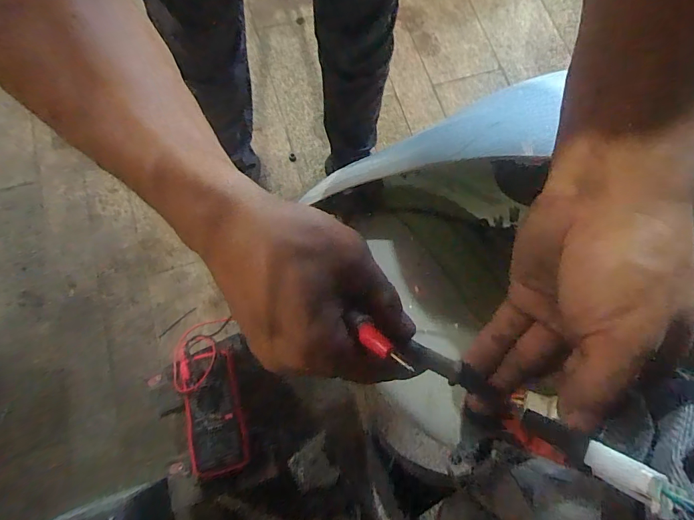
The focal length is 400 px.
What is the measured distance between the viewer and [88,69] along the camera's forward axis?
0.648 ft

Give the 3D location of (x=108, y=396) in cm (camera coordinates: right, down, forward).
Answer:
(-47.3, 27.1, 79.9)

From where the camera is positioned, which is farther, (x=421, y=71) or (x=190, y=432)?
(x=421, y=71)

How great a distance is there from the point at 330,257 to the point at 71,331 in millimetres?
881

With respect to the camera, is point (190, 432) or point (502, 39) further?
point (502, 39)

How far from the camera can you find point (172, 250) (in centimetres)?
90.1

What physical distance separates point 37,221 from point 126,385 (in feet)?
1.362

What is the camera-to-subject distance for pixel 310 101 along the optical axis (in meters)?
1.005

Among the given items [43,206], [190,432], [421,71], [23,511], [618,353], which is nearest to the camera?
[618,353]

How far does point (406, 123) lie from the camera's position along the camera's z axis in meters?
1.006

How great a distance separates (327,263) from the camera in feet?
0.618

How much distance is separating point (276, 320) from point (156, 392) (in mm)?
600

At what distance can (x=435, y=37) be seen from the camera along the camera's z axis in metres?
1.071

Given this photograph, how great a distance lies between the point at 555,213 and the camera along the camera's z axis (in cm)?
18.7

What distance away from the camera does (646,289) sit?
156mm

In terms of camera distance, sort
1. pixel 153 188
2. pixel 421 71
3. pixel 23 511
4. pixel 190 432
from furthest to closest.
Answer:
pixel 421 71, pixel 23 511, pixel 190 432, pixel 153 188

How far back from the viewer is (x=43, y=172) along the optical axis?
2.995ft

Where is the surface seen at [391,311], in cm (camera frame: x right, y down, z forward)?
(2.3, 2.6, 20.6)

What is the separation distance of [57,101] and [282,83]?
892 mm

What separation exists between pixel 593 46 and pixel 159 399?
2.372 feet

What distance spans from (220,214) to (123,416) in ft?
2.608

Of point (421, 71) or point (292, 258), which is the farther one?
point (421, 71)

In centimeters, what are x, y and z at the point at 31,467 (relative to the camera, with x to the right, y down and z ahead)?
(-60.6, 39.8, 77.2)
